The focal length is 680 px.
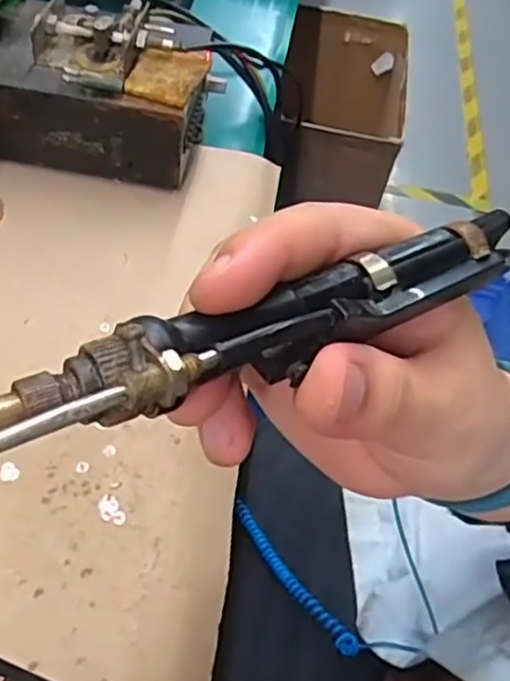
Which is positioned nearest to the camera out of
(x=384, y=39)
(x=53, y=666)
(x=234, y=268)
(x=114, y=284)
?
(x=234, y=268)

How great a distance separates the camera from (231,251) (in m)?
0.168

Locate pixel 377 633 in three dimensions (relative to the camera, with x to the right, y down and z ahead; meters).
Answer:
(0.071, 0.171, 0.439)

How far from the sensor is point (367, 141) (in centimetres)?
116.0

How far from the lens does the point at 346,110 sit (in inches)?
61.33

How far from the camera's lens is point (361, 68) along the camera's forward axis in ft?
4.863

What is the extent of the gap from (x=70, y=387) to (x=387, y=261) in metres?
0.094

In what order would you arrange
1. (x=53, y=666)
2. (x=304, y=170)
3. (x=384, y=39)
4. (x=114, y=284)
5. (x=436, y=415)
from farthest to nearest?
(x=384, y=39), (x=304, y=170), (x=114, y=284), (x=53, y=666), (x=436, y=415)

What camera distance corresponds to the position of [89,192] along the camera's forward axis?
464 millimetres

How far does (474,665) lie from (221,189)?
0.318 meters

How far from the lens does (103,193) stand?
46.3cm

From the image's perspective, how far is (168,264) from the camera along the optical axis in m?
0.430

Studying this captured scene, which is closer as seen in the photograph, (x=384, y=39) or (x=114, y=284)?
(x=114, y=284)

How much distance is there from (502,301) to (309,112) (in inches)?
26.18

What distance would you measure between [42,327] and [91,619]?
16.0cm

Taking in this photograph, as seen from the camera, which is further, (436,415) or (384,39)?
(384,39)

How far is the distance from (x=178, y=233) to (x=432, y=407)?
0.951ft

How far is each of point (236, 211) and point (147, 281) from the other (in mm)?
98

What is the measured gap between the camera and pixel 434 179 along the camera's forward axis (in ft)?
8.118

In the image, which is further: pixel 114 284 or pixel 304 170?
pixel 304 170

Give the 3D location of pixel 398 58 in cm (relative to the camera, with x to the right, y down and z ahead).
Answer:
(31.5, -62.0, 146.2)

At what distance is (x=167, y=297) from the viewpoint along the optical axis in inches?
16.33

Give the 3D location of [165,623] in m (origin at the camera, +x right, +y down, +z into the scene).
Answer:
(-0.040, 0.123, 0.318)
